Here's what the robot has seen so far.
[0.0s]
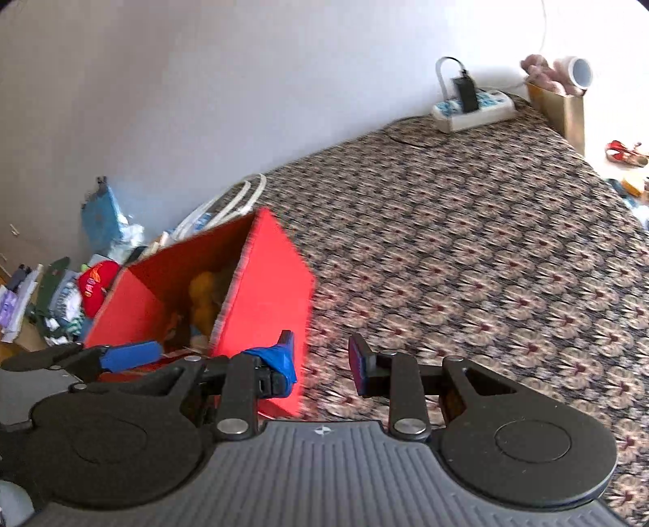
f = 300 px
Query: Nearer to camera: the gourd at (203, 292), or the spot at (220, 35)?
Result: The gourd at (203, 292).
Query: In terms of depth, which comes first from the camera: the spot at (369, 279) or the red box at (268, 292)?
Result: The red box at (268, 292).
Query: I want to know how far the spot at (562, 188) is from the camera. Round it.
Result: 31 cm.
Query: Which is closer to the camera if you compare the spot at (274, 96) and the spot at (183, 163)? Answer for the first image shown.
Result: The spot at (274, 96).
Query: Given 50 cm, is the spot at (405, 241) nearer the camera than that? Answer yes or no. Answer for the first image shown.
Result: Yes.
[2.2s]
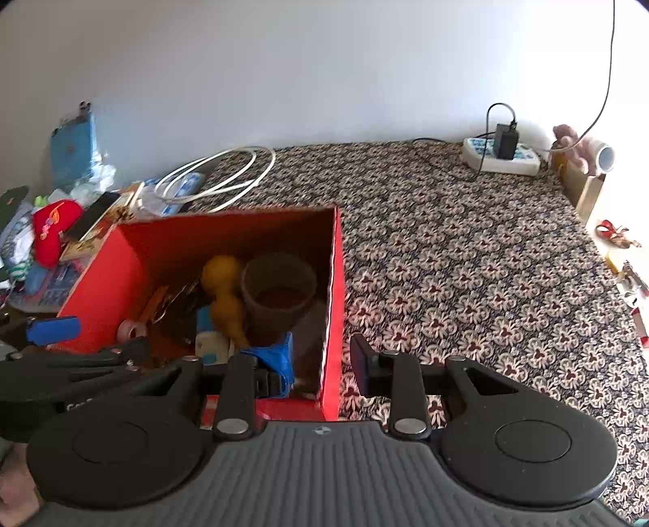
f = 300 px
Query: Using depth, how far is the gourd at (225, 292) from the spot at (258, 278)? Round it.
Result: 4 cm.
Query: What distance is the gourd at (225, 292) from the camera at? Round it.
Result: 32 cm.
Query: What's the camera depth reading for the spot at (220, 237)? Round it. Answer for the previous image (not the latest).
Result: 36 cm.
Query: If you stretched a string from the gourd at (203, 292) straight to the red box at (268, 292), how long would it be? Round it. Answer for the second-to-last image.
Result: 14 cm.
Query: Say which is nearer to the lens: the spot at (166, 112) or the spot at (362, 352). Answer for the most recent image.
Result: The spot at (362, 352).
